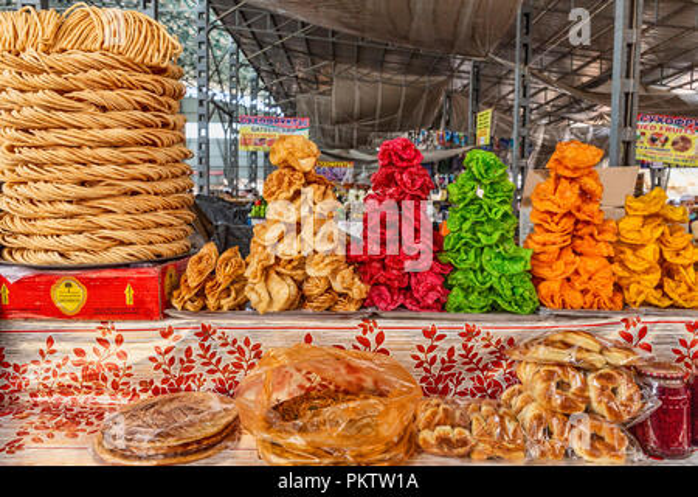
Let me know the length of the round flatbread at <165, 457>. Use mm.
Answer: close to 265 millimetres
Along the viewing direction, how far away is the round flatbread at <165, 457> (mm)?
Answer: 1130 millimetres, roughly.
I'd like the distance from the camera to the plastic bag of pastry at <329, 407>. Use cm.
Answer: I'd estimate 116.9 centimetres.
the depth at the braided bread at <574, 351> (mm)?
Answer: It's about 1221 millimetres away.
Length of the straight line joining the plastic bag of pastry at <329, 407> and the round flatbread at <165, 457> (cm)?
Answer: About 32.3 centimetres apart.
